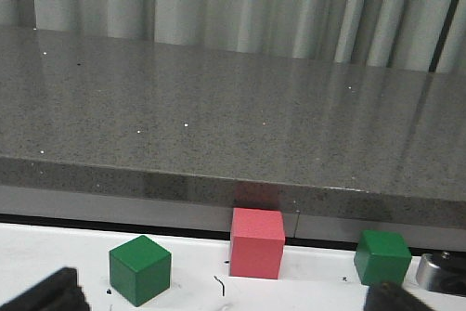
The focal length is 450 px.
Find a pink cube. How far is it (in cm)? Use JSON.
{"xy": [256, 229], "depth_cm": 52.2}
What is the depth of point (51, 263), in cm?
53.0
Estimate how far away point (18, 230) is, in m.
0.575
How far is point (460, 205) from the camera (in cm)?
56.6
